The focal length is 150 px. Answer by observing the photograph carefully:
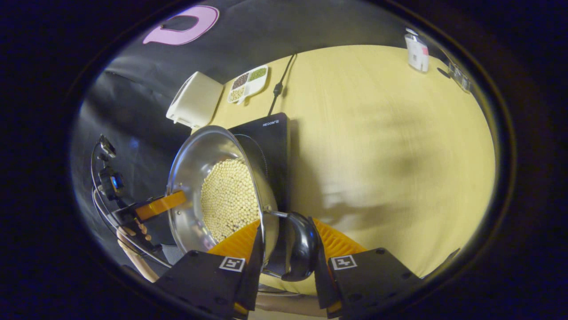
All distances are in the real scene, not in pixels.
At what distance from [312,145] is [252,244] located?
22.3 centimetres

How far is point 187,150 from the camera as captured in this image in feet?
0.732

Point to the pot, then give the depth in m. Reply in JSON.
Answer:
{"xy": [191, 164], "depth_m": 0.242}

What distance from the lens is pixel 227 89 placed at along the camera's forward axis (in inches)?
18.96

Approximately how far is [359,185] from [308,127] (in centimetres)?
16.2

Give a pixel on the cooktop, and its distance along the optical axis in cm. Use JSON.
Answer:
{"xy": [270, 138], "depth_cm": 25.2}

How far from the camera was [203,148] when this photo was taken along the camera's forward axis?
0.221m

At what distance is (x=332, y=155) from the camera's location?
245 millimetres

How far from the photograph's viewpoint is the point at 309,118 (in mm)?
284

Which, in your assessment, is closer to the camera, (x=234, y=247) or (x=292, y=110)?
(x=234, y=247)

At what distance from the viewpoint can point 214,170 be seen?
0.819 ft

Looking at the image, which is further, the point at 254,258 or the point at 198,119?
the point at 198,119

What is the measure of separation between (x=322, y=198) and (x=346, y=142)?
0.121 meters

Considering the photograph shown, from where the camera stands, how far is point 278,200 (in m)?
0.219

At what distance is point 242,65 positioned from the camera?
0.408 m

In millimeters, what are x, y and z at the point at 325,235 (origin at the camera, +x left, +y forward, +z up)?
(-34, 101, -68)

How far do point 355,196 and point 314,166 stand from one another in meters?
0.095

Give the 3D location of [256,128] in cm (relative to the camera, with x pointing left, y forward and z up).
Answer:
(5.7, 27.3, 8.1)

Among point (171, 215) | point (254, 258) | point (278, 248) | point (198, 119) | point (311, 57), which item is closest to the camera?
point (254, 258)
